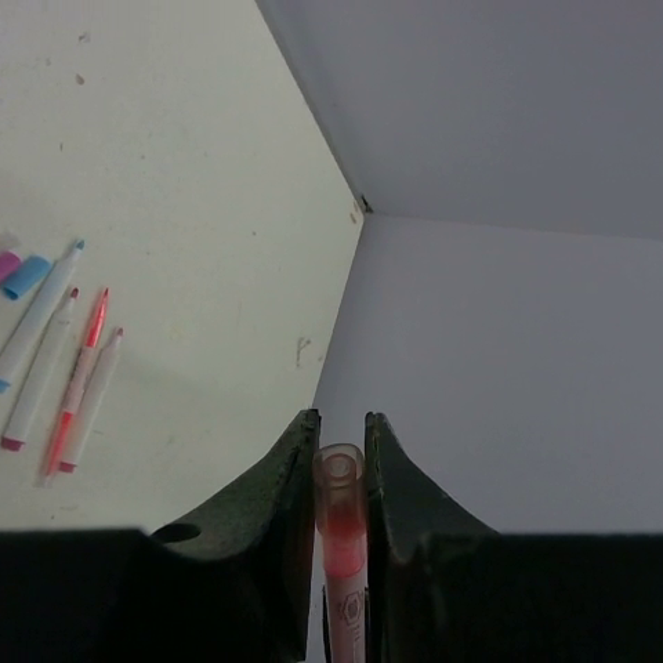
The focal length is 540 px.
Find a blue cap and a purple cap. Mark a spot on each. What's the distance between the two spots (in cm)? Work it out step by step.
Blue cap: at (35, 268), depth: about 33.4 cm
Purple cap: at (2, 265), depth: about 31.5 cm
Offset in the image plane: about 0.7 cm
Depth offset = 33.4 - 31.5 = 1.9 cm
Total distance = sqrt(offset in the image plane^2 + depth offset^2) = sqrt(0.7^2 + 1.9^2) = 2.0 cm
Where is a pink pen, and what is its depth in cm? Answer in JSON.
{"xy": [339, 470], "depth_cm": 13.3}
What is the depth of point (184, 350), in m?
0.501
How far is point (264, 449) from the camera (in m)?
0.686
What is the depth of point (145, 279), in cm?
43.9
